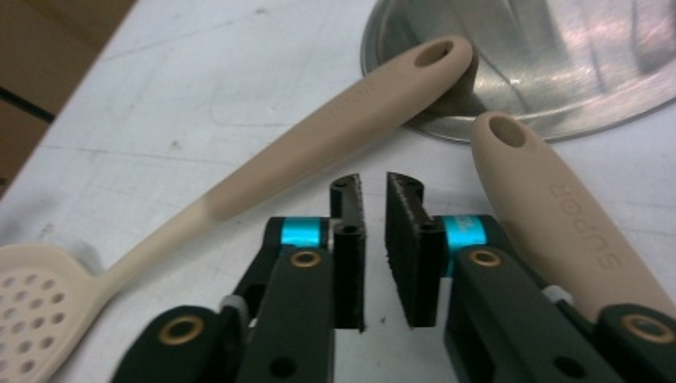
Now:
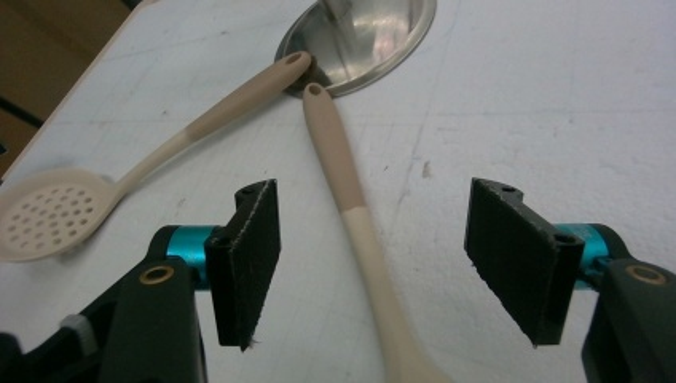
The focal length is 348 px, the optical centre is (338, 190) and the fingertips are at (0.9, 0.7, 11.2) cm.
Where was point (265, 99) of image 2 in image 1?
[370, 139]
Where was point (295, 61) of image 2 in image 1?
[439, 59]
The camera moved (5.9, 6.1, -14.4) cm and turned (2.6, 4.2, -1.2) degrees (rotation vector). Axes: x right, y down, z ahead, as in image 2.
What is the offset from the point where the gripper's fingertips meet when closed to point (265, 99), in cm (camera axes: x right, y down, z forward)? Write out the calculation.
Same point in image 1: (370, 139)
Lens distortion: small
Corrected for the turn = (370, 139) rotated by (-2.6, -4.2, 1.2) degrees = (345, 156)
Disparity in x = 345 - 265 = 80 px
Pixels from centre = 345 - 338 = 7 px
Depth = (focal length * move right - pixels from centre * move ahead) / disparity = (348 * 5.9 - 7 * (-14.4)) / 80 = (2053.2 - (-100.8)) / 80 = 2154 / 80 = 26.9 cm
Right of the camera = (x - centre x) * depth / focal length = (265 - 338) * 26.9 / 348 = -5.6 cm
Down from the camera = (y - centre y) * depth / focal length = (99 - 190) * 26.9 / 348 = -7.0 cm
Offset = (right, down, depth) - fingertips = (-5.6, -7.0, 26.9) - (0.9, 0.7, 11.2) = (-6.5, -7.7, 15.7) cm
Would closing now pinch that exact spot? no
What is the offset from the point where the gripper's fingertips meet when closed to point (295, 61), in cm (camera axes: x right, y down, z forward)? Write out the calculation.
Same point in image 1: (439, 59)
Lens distortion: small
Corrected for the turn = (439, 59) rotated by (-2.6, -4.2, 1.2) degrees = (413, 81)
Disparity in x = 413 - 295 = 118 px
Pixels from centre = 413 - 338 = 75 px
Depth = (focal length * move right - pixels from centre * move ahead) / disparity = (348 * 5.9 - 75 * (-14.4)) / 118 = (2053.2 - (-1080)) / 118 = 3133.2 / 118 = 26.6 cm
Right of the camera = (x - centre x) * depth / focal length = (295 - 338) * 26.6 / 348 = -3.3 cm
Down from the camera = (y - centre y) * depth / focal length = (61 - 190) * 26.6 / 348 = -9.9 cm
Offset = (right, down, depth) - fingertips = (-3.3, -9.9, 26.6) - (0.9, 0.7, 11.2) = (-4.2, -10.6, 15.4) cm
Would closing now pinch that exact spot? no
